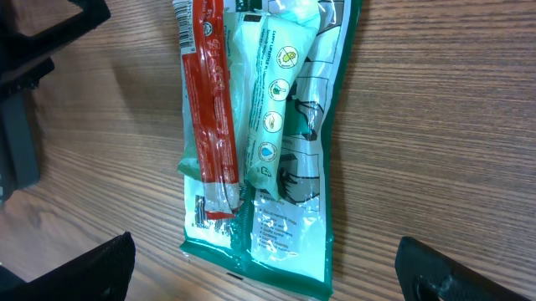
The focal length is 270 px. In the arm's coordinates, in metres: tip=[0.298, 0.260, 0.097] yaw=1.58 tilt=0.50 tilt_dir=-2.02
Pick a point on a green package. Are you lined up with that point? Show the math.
Green package: pixel (270, 245)
Where the gripper would land: (328, 176)
Gap right in the picture ≈ -0.041 m
Gap up in the picture ≈ -0.061 m
Picture right, in the arm's axes = (cos(yaw), sin(yaw)) = (cos(1.58), sin(1.58)) = (-0.009, 1.000)
Picture up, in the arm's axes = (-sin(yaw), cos(yaw)) = (-1.000, -0.009)
Move = gap right · picture right + gap up · picture up = -0.041 · (-0.009, 1.000) + (-0.061) · (-1.000, -0.009) = (0.061, -0.040) m
Goal = tip + move = (0.298, 0.260) + (0.061, -0.040) = (0.359, 0.220) m
Distance to move = √(0.061² + (-0.040)²) = 0.073 m
Lined up (within 0.02 m)? 0.073 ≥ 0.02, so no
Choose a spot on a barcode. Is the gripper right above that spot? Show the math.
Barcode: pixel (187, 25)
Where the gripper would land: (328, 176)
Gap right in the picture ≈ -0.078 m
Gap up in the picture ≈ 0.092 m
Picture right, in the arm's axes = (cos(yaw), sin(yaw)) = (cos(1.58), sin(1.58)) = (-0.009, 1.000)
Picture up, in the arm's axes = (-sin(yaw), cos(yaw)) = (-1.000, -0.009)
Move = gap right · picture right + gap up · picture up = -0.078 · (-0.009, 1.000) + 0.092 · (-1.000, -0.009) = (-0.091, -0.079) m
Goal = tip + move = (0.298, 0.260) + (-0.091, -0.079) = (0.207, 0.181) m
Distance to move = √((-0.091)² + (-0.079)²) = 0.121 m
Lined up (within 0.02 m)? 0.121 ≥ 0.02, so no
